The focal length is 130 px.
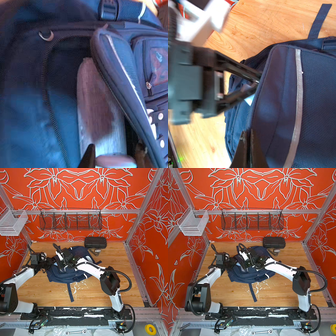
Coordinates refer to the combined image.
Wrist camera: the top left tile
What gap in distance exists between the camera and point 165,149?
0.888ft

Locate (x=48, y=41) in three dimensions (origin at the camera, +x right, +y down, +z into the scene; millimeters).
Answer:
(-36, -42, 149)

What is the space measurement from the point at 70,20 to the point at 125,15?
114 mm

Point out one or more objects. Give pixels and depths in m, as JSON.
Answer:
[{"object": "zipper teeth", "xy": [58, 137], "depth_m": 0.147}]

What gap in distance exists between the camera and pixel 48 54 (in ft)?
0.486

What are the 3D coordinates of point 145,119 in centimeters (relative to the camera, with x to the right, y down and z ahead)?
(4.5, 2.4, 9.2)

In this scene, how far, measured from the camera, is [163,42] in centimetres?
26.5

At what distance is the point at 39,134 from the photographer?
0.465 feet

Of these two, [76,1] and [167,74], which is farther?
[167,74]

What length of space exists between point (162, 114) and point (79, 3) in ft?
0.842

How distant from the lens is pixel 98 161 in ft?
0.264

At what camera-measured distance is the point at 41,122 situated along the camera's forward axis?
0.466ft

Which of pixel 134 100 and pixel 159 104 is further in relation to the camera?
pixel 159 104

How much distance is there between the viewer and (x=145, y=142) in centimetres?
8.5

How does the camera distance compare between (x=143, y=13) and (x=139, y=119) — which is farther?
(x=143, y=13)

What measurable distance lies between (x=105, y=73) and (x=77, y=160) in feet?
0.318

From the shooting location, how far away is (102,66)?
105mm

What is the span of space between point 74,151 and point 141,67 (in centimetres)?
18.0
